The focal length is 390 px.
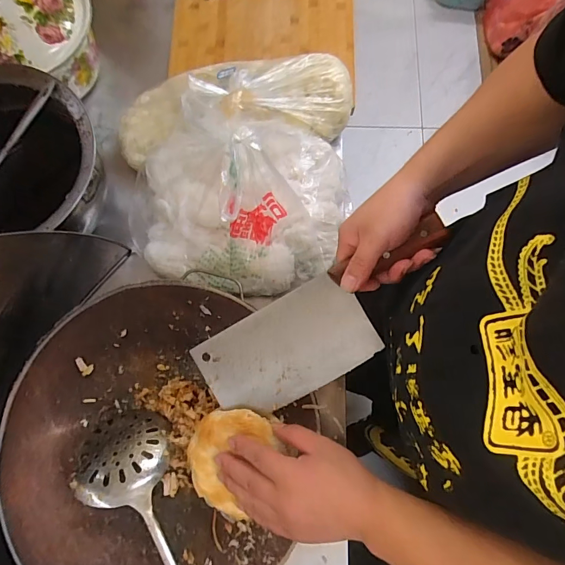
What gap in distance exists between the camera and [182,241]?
53.5 cm

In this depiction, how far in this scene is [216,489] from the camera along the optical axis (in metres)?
0.425

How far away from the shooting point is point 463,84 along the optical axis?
4.748 feet

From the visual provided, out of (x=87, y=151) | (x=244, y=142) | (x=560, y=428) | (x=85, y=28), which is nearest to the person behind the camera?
(x=560, y=428)

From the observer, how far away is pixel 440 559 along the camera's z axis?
307 mm

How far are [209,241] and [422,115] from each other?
1299 millimetres

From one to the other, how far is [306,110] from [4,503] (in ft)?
2.001

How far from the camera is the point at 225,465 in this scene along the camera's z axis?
15.85 inches

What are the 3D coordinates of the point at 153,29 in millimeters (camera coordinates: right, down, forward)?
(-224, -440, 674)

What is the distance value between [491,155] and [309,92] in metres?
0.282

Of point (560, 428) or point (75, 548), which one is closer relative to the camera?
point (560, 428)

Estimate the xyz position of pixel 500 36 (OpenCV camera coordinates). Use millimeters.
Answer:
(835, -943, 1488)

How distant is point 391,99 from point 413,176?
1430 millimetres

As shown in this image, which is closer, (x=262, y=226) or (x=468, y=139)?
(x=468, y=139)

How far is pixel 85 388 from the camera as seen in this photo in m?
0.478

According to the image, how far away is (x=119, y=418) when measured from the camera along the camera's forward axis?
464 millimetres

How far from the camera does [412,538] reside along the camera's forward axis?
1.058ft

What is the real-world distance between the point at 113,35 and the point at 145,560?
0.804 metres

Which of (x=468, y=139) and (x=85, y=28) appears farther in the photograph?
(x=85, y=28)

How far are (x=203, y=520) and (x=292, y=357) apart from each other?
22.2 centimetres

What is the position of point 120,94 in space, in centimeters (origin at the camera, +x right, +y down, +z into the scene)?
(-27.9, -32.4, 66.9)

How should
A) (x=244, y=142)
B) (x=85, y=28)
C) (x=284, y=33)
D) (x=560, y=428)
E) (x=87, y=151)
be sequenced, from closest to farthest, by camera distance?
(x=560, y=428), (x=244, y=142), (x=87, y=151), (x=85, y=28), (x=284, y=33)

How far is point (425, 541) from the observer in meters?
0.317
